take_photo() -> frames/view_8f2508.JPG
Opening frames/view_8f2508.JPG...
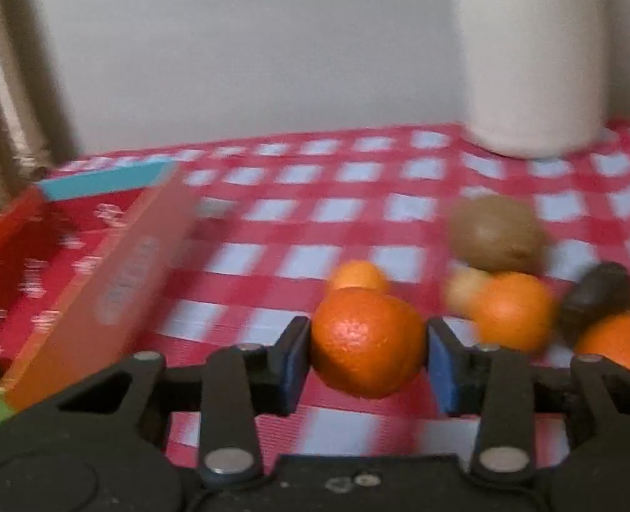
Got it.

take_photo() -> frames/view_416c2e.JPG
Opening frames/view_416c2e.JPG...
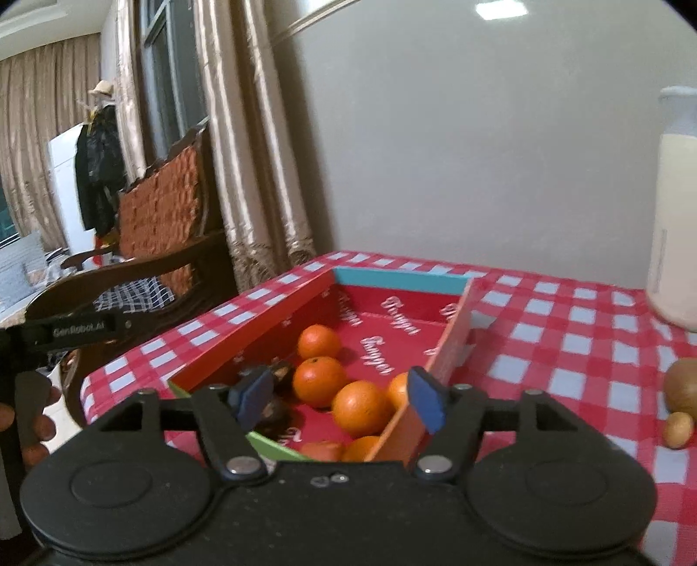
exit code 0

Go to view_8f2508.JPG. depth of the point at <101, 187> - 373 millimetres
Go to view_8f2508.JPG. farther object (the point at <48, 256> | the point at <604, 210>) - the point at <48, 256>
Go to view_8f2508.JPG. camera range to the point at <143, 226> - 286 millimetres
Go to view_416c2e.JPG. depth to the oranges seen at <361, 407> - 190 millimetres
